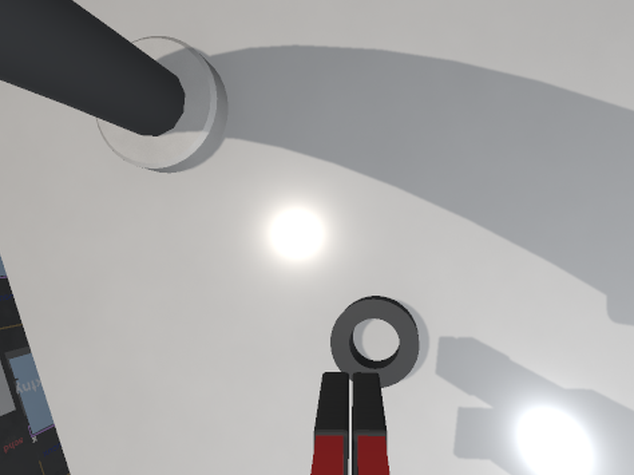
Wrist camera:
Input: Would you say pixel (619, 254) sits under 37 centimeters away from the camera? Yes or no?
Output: yes
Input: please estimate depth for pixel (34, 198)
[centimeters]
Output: 33.0 centimeters
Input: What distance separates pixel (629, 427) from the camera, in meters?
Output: 0.233 meters
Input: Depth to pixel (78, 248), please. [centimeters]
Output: 32.1 centimeters
